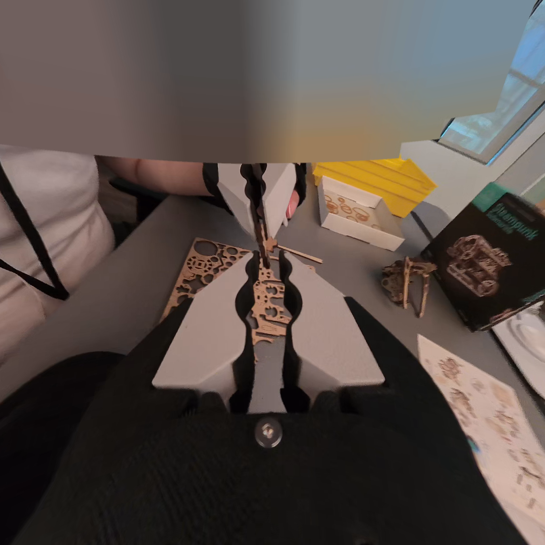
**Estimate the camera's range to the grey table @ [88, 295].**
221 mm.

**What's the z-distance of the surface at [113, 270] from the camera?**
248 mm.

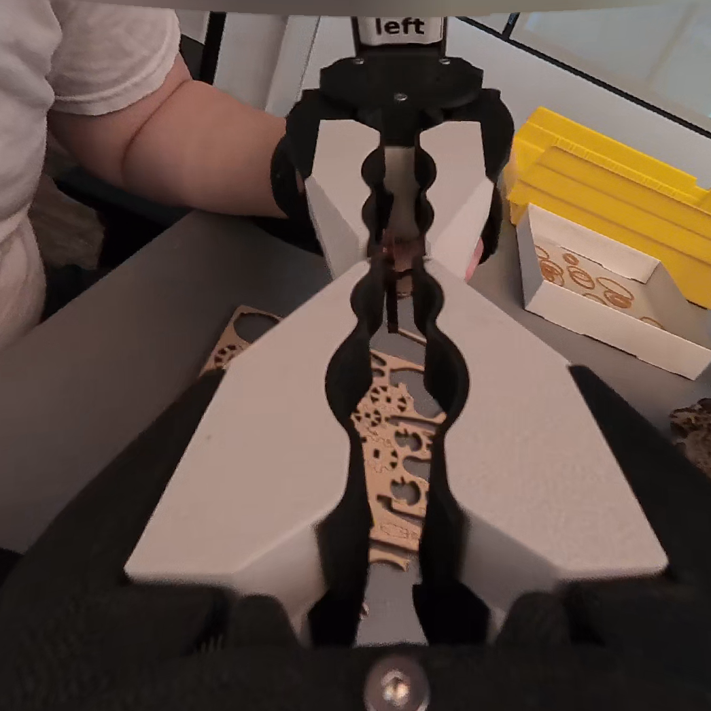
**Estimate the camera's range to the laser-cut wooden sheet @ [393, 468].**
282 mm.

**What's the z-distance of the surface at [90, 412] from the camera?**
254 mm.

